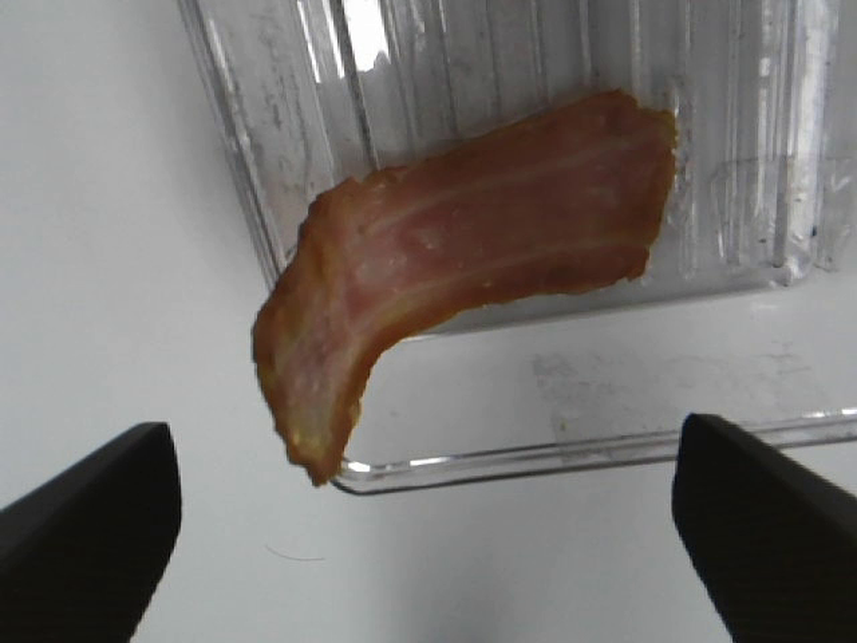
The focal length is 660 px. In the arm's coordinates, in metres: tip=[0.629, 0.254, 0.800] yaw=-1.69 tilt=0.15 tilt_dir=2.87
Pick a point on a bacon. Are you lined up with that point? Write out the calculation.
Bacon: pixel (469, 256)
Spot straight below the gripper: (428, 307)
Offset right in the picture ≈ 0.009 m
Offset up in the picture ≈ 0.013 m
Picture right, in the arm's axes = (cos(yaw), sin(yaw)) = (cos(-1.69), sin(-1.69)) = (-0.119, -0.993)
Picture up, in the arm's axes = (-sin(yaw), cos(yaw)) = (0.993, -0.119)
Move = offset right × picture right + offset up × picture up = 0.009 × (-0.119, -0.993) + 0.013 × (0.993, -0.119) = (0.012, -0.010) m
Target = tip + move = (0.629, 0.254) + (0.012, -0.010) = (0.641, 0.244) m
Length of the move = √(0.012² + (-0.010)²) = 0.016 m
Lined up (within 0.02 m)? 0.016 < 0.02, so yes
